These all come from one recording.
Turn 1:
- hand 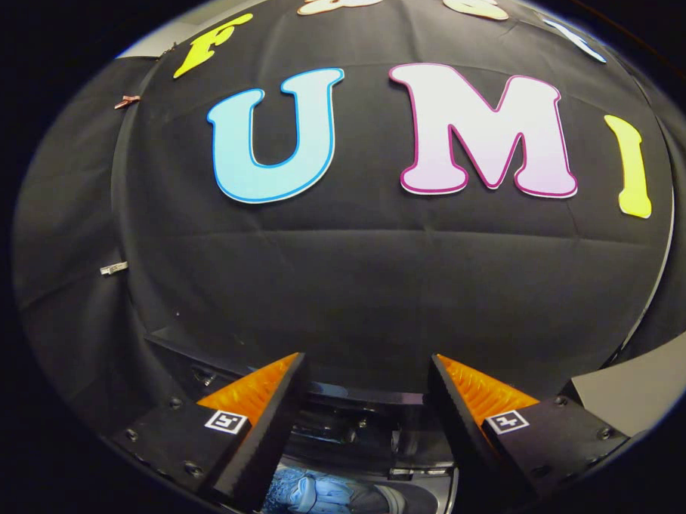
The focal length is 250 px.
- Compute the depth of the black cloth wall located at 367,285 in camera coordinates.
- Its depth is about 47.2 centimetres.
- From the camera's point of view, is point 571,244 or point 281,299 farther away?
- The farther one is point 281,299.
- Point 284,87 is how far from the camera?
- It's 38.4 centimetres away.
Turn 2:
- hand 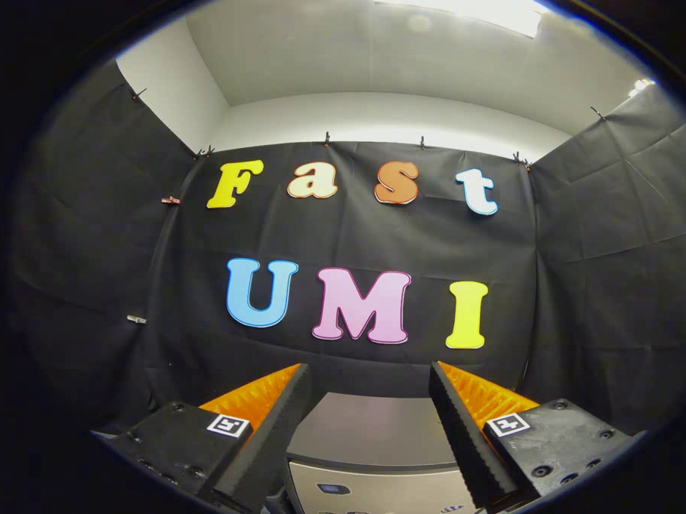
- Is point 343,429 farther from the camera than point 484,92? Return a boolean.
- false
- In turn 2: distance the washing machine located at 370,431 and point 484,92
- Roughly 296.3 centimetres.
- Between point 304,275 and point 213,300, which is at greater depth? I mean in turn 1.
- It's point 213,300.
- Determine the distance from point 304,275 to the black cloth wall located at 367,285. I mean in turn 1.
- I'd say 13.2 centimetres.
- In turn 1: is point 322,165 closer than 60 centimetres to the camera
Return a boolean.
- true
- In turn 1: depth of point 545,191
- It's about 32.8 centimetres away.
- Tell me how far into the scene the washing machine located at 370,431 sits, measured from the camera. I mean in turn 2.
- 32.7 centimetres.
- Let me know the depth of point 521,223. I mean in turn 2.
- Roughly 91.7 centimetres from the viewpoint.
